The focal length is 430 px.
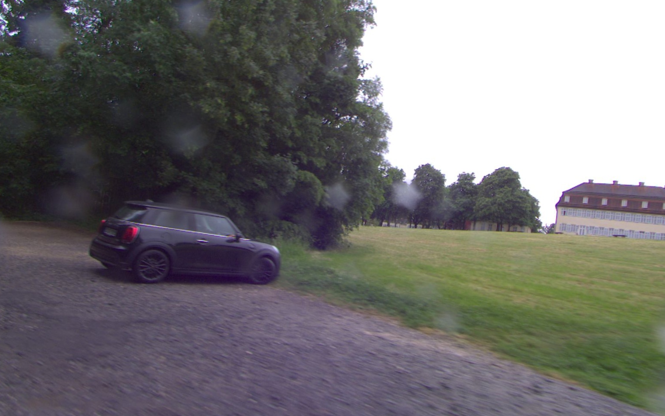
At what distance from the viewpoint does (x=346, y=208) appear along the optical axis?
20.0 metres

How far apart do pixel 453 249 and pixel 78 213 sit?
19585mm

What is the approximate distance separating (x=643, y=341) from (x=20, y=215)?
19567mm

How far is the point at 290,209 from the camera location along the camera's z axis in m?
20.4

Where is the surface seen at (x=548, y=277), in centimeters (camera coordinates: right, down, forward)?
(818, 252, 1541)

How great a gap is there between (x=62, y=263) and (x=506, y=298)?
392 inches

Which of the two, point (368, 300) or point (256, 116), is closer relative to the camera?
point (368, 300)

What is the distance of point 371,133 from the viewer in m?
20.8

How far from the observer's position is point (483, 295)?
33.9 feet

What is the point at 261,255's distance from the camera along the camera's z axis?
951 cm

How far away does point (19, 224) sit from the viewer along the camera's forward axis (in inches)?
592

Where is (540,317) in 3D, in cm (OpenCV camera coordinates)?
(423, 215, 829)

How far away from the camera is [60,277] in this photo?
24.8 ft

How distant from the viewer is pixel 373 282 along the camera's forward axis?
10392mm

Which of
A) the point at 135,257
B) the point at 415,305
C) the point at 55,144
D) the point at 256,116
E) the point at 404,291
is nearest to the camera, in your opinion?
the point at 135,257

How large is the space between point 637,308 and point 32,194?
1968cm

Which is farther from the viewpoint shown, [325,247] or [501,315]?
[325,247]

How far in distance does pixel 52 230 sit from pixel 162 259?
29.5ft

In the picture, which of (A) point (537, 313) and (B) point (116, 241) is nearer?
(B) point (116, 241)

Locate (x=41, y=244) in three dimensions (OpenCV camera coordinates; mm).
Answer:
(-7445, 918, 11566)

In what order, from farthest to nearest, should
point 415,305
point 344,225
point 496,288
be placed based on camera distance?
point 344,225, point 496,288, point 415,305

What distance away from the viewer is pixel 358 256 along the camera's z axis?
18.0m

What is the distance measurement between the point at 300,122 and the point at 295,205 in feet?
16.5
